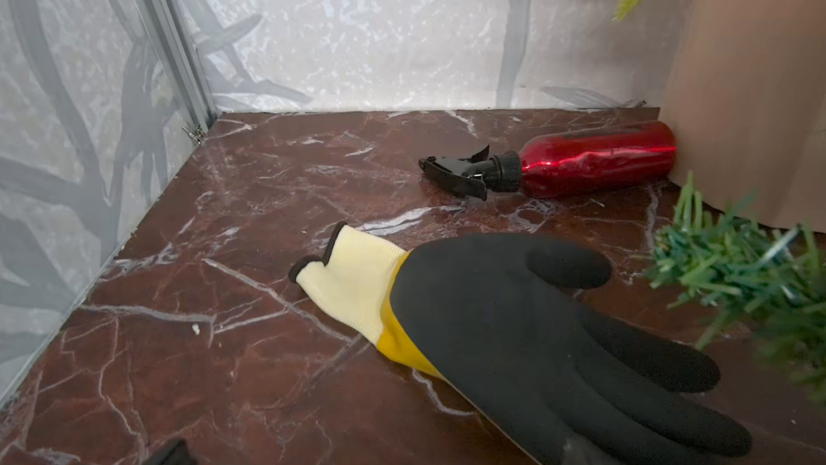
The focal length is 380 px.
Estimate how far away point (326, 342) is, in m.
0.240
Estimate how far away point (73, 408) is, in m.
0.221
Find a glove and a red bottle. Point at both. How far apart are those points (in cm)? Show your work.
Glove: pixel (463, 309), depth ≈ 21.2 cm
Red bottle: pixel (619, 155), depth ≈ 29.4 cm
Difference in the image plane ≈ 17.3 cm
Depth difference = 29.4 - 21.2 = 8.2 cm
Total distance = √(difference in the image plane² + depth difference²) = √(17.3² + 8.2²) = 19.1 cm
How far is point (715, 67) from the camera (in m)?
0.253
